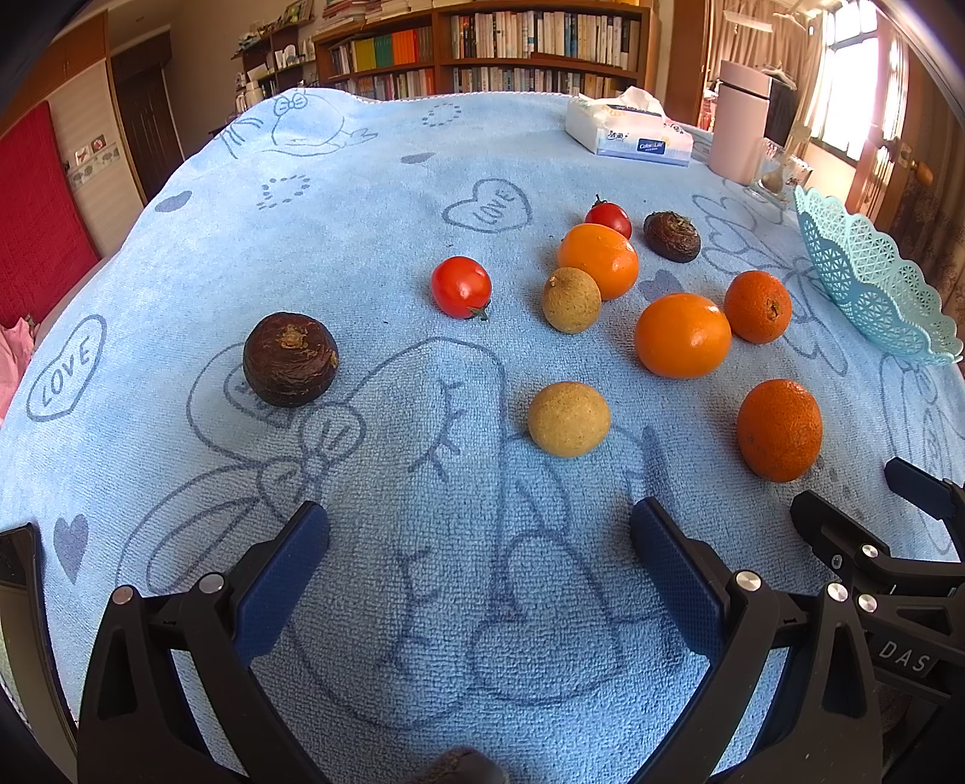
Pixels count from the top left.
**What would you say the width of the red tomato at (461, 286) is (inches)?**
1.0

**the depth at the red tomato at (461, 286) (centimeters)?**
15.0

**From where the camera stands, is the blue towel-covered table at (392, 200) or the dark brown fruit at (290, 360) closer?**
dark brown fruit

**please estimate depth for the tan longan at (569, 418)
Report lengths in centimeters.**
11.1

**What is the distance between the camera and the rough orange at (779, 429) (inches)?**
3.9

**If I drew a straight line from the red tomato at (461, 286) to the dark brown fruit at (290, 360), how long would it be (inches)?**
2.9

